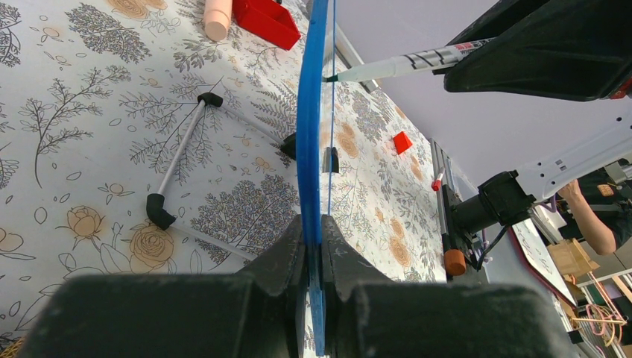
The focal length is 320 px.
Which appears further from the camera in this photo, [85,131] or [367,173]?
[367,173]

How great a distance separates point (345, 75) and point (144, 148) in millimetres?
163

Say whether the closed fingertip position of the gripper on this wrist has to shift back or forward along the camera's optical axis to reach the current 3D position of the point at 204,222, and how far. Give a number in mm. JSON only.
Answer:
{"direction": "forward", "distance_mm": 89}

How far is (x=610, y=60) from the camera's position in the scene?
152 millimetres

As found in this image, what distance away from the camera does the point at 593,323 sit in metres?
3.22

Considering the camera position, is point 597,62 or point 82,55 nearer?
point 597,62

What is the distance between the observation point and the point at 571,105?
29.86 inches

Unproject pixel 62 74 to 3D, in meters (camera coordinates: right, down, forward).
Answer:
(-0.179, -0.076, 0.222)

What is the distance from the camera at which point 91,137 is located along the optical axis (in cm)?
21.3

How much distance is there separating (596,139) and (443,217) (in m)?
0.25

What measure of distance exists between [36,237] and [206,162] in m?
0.13

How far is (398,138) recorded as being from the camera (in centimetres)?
64.1

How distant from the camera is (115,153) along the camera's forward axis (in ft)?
0.72

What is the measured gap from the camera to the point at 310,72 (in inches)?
3.38

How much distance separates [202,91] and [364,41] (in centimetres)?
56.2

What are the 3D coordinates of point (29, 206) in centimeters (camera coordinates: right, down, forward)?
(-15.4, 1.3, 16.9)

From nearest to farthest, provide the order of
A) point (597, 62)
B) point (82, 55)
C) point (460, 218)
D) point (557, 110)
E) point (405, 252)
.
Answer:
point (597, 62) → point (82, 55) → point (405, 252) → point (460, 218) → point (557, 110)

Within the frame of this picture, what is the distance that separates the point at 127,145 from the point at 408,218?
0.40 metres

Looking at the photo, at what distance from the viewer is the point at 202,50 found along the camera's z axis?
0.35 meters

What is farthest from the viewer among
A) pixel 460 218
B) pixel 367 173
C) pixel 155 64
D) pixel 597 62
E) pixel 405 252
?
pixel 460 218

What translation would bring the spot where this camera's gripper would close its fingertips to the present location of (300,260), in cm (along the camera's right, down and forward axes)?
(-0.3, 0.3, -5.8)

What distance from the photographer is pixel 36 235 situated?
0.539 feet

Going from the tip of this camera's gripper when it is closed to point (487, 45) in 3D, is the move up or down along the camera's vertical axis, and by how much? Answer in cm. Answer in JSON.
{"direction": "up", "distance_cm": 8.5}

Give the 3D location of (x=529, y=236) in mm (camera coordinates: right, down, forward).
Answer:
(688, 174, 1030)

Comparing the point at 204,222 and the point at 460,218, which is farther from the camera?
the point at 460,218

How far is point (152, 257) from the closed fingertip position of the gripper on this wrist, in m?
0.12

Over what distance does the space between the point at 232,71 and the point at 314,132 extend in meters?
0.33
